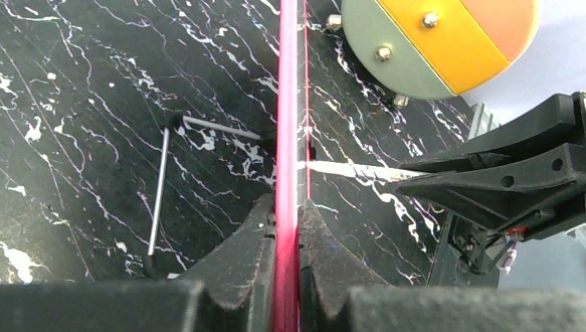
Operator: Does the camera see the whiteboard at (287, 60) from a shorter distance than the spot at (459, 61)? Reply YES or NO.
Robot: YES
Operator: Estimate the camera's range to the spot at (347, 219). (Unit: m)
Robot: The depth is 0.506 meters.
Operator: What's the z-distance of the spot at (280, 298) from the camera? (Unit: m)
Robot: Close to 0.105 meters.
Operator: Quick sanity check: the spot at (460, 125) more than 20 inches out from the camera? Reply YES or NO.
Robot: YES
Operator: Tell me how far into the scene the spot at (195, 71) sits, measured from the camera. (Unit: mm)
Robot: About 453 millimeters from the camera.
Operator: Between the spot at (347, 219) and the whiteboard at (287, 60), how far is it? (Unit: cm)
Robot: Looks like 38.1 centimeters.
